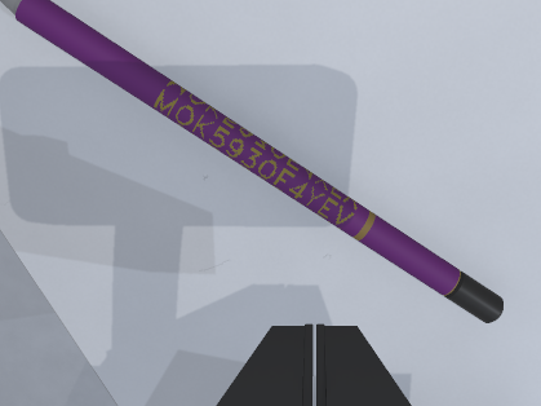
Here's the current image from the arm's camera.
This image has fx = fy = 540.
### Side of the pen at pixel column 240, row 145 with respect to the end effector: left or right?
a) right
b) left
b)

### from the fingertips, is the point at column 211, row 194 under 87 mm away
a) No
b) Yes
b)

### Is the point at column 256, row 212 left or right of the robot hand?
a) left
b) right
a)

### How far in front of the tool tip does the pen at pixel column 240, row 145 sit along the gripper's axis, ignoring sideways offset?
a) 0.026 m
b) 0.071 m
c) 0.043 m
a)

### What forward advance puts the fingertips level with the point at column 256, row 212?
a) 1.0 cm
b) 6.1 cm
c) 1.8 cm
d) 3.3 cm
d)

